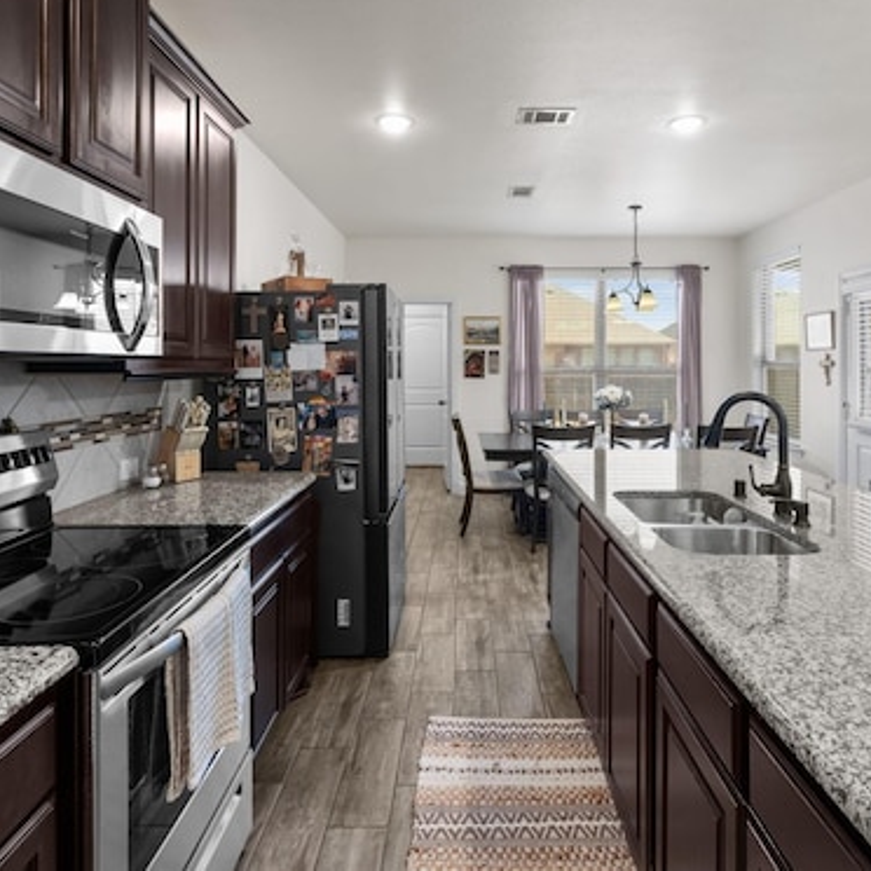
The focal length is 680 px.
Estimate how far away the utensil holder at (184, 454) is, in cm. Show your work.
Endpoints: (182, 427), (182, 483)
Real size ≈ 21.9 cm
Apparent size = 483 - 427 = 56 px
Depth = focal length × real size / apparent size = 680 × 21.9 / 56 = 265.9 cm
